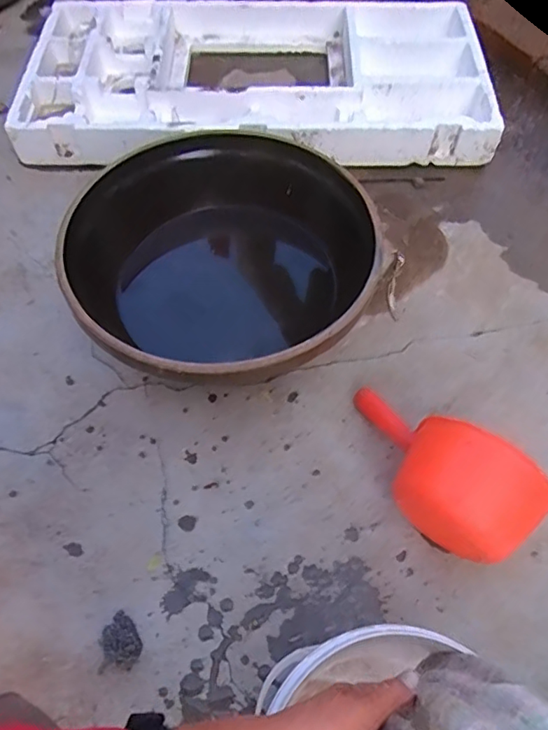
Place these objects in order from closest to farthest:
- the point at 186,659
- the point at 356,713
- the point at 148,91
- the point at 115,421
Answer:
the point at 356,713, the point at 186,659, the point at 115,421, the point at 148,91

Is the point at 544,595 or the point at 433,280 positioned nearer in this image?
the point at 544,595

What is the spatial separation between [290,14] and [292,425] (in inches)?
40.83

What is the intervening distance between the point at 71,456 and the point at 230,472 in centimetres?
23.1

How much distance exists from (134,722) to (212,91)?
107.9cm

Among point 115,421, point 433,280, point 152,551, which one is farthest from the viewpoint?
point 433,280

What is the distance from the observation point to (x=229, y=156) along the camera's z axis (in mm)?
886

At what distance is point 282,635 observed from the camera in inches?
25.38

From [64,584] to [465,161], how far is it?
101.6cm

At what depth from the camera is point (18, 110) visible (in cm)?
111.1

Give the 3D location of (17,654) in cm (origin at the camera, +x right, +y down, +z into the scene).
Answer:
(-30.1, 34.1, 62.6)

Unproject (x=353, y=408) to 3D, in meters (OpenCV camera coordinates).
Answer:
(0.117, 0.065, 0.798)

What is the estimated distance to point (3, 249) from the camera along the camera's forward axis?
97.7 centimetres

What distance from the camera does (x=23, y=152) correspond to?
105.7 cm

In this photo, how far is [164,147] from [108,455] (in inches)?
18.90

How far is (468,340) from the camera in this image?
870mm

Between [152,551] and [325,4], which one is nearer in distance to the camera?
[152,551]

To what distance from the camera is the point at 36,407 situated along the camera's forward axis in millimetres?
803

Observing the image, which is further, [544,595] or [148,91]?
[148,91]

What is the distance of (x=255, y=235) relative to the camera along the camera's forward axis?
3.004 ft

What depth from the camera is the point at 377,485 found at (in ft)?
2.440

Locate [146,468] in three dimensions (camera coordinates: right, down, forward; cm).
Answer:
(-17.8, 14.6, 75.5)

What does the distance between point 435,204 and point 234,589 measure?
0.777 m
